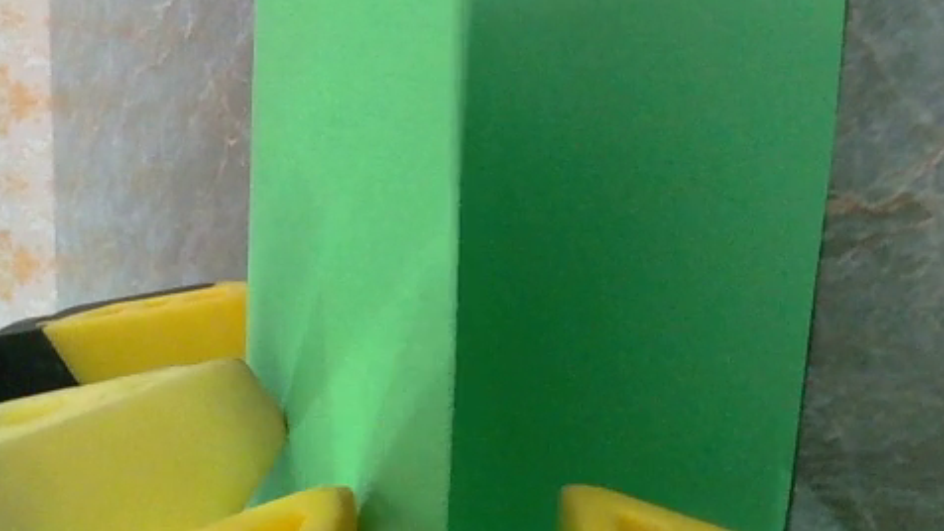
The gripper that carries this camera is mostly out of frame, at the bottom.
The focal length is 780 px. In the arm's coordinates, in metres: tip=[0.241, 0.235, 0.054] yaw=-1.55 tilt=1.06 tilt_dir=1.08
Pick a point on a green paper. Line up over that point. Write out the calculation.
Green paper: pixel (354, 401)
Where the gripper would land: (459, 522)
Offset right in the picture ≈ -0.013 m
Offset up in the picture ≈ 0.013 m
Picture right, in the arm's axes = (cos(yaw), sin(yaw)) = (cos(-1.55), sin(-1.55)) = (0.021, -1.000)
Picture up, in the arm's axes = (-sin(yaw), cos(yaw)) = (1.000, 0.021)
Move = offset right × picture right + offset up × picture up = -0.013 × (0.021, -1.000) + 0.013 × (1.000, 0.021) = (0.013, 0.013) m
New position = tip + move = (0.241, 0.235) + (0.013, 0.013) = (0.254, 0.248) m
Distance to move = √(0.013² + 0.013²) = 0.018 m
Lined up already (within 0.02 m)? 0.018 < 0.02, so yes
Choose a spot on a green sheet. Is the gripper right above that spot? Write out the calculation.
Green sheet: pixel (613, 218)
Where the gripper would land: (459, 522)
Offset right in the picture ≈ -0.010 m (measured in the arm's xy plane; from this camera angle, the point appears right of the landing spot)
Offset up in the picture ≈ 0.037 m
Picture right, in the arm's axes = (cos(yaw), sin(yaw)) = (cos(-1.55), sin(-1.55)) = (0.021, -1.000)
Picture up, in the arm's axes = (-sin(yaw), cos(yaw)) = (1.000, 0.021)
Move = offset right × picture right + offset up × picture up = -0.010 × (0.021, -1.000) + 0.037 × (1.000, 0.021) = (0.037, 0.011) m
New position = tip + move = (0.241, 0.235) + (0.037, 0.011) = (0.278, 0.246) m
Distance to move = √(0.037² + 0.011²) = 0.039 m
Lined up (within 0.02 m)? 0.039 ≥ 0.02, so no
